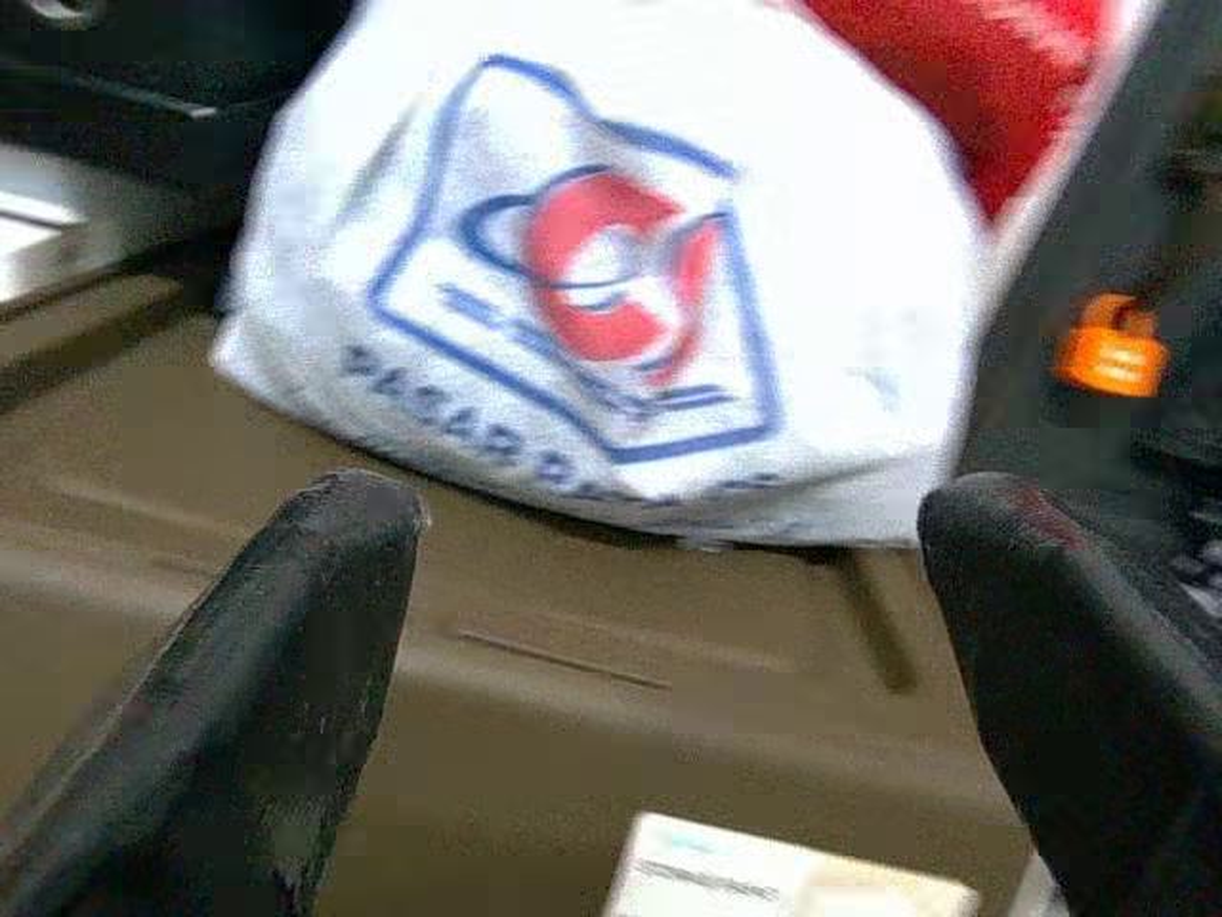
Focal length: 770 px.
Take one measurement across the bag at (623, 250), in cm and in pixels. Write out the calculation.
Physical size: about 31.2 cm
Edge pixels: (260, 173), (975, 325)
Size in pixels = sqrt((975 - 260)^2 + (325 - 173)^2) = 731 px
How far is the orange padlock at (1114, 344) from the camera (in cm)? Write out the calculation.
Physical size: about 9.8 cm
Edge pixels: (1103, 393), (1127, 296)
Size in pixels = sqrt((1127 - 1103)^2 + (393 - 296)^2) = 100 px
Depth = focal length * physical size / size in pixels = 770 * 9.8 / 100 = 75.5 cm
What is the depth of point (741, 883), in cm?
23.5
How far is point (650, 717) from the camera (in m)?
0.23
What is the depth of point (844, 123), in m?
0.32
